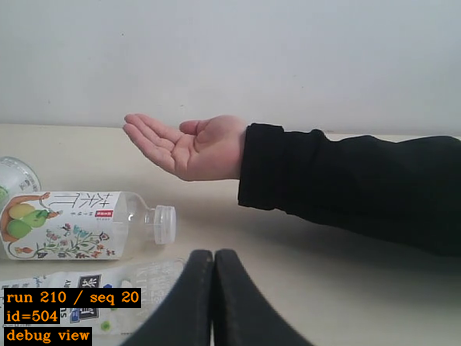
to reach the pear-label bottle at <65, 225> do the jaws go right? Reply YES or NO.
NO.

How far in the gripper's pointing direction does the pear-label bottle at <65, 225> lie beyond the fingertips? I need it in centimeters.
~23.0 centimetres.

